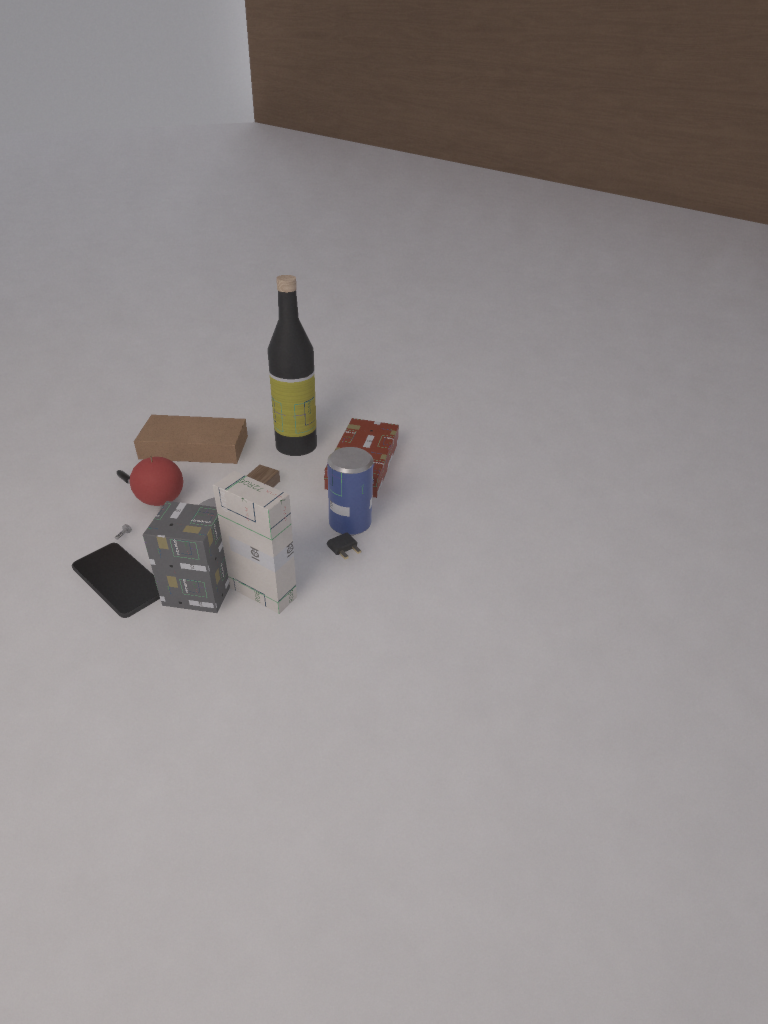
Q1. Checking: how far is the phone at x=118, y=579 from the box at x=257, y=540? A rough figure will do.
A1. 23 cm

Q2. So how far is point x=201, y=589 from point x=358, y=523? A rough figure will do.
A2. 25 cm

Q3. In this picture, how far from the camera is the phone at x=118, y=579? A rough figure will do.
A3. 81 cm

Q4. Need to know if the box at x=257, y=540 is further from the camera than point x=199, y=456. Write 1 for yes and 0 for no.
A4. 0

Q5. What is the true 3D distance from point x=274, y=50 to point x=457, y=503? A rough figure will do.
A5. 513 cm

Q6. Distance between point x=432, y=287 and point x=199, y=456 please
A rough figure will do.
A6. 111 cm

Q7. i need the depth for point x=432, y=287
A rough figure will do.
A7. 184 cm

